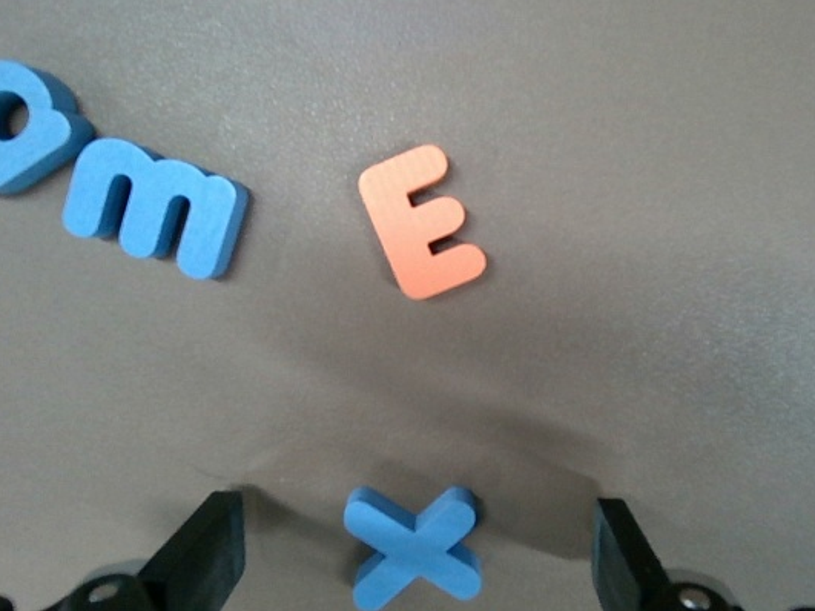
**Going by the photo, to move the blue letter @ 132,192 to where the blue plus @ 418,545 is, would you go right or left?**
Right

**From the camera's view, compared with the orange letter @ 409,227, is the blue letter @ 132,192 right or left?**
Left

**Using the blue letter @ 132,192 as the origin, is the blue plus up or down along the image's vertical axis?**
Down

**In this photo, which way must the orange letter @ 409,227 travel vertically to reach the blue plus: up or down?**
Down

